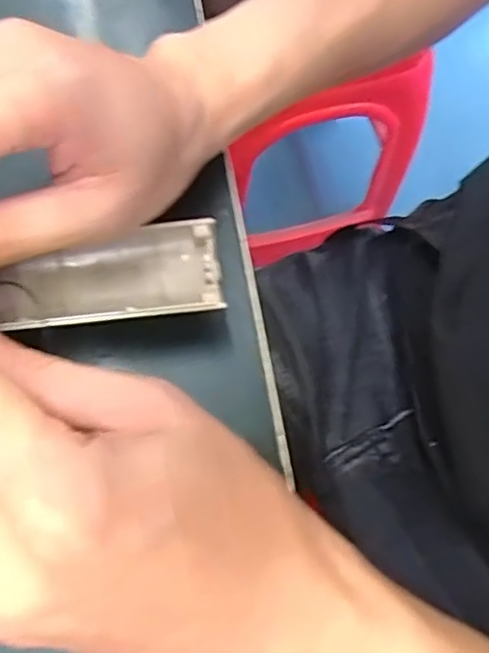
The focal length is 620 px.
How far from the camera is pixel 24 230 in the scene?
0.175m

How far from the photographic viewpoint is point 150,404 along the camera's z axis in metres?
0.171

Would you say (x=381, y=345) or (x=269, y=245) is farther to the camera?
(x=269, y=245)

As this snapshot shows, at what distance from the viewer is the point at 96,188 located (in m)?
0.181

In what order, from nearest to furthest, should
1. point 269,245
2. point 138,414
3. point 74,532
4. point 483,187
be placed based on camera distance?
1. point 74,532
2. point 138,414
3. point 483,187
4. point 269,245

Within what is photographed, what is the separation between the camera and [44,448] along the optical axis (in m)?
0.137

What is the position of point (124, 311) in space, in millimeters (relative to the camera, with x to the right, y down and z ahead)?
(-40, -5, 205)

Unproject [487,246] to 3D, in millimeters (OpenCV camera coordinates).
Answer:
(140, -47, 365)

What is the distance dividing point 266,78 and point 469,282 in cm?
19.2

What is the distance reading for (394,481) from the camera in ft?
1.308

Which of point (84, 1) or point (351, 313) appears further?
point (351, 313)

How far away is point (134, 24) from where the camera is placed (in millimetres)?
290

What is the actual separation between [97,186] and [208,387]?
0.298 feet

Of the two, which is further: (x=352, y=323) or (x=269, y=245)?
(x=269, y=245)

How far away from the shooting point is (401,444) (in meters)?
0.406

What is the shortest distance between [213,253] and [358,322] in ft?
0.709

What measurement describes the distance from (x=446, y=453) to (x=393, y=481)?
0.044m

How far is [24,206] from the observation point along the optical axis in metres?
0.175

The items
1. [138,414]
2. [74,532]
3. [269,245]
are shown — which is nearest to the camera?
[74,532]

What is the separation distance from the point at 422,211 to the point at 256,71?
0.829 ft

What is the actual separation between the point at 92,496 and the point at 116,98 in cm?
10.8

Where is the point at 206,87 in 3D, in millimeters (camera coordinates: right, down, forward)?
(-14, -88, 219)

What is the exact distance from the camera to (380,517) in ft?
1.282
